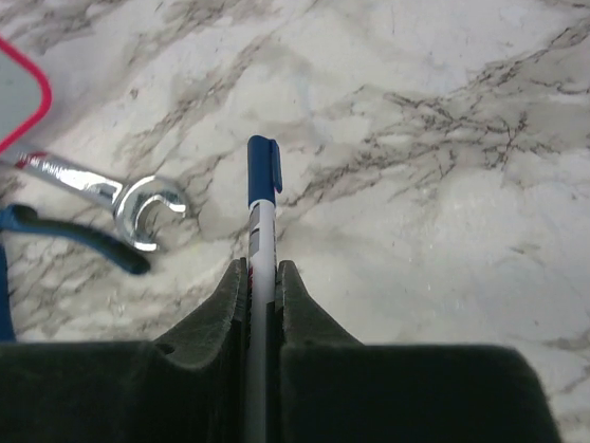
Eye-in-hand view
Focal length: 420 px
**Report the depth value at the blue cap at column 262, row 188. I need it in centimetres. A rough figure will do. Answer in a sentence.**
In camera coordinates, the blue cap at column 262, row 188 has a depth of 16 centimetres.

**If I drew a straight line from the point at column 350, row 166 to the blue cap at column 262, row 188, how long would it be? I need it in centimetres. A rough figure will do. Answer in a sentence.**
The straight-line distance between the point at column 350, row 166 and the blue cap at column 262, row 188 is 10 centimetres.

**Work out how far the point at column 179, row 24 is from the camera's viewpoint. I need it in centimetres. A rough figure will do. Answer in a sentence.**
From the lens, the point at column 179, row 24 is about 28 centimetres away.

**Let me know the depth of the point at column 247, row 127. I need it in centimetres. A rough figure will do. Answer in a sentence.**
From the lens, the point at column 247, row 127 is about 26 centimetres away.

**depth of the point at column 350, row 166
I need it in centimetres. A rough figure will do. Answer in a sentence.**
The distance from the camera to the point at column 350, row 166 is 25 centimetres.

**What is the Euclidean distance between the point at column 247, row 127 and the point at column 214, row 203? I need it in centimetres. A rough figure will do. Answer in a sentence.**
The distance from the point at column 247, row 127 to the point at column 214, row 203 is 5 centimetres.

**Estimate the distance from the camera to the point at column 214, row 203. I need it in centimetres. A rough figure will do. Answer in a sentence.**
The estimated depth of the point at column 214, row 203 from the camera is 26 centimetres.

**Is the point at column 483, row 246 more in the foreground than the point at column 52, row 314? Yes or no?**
yes

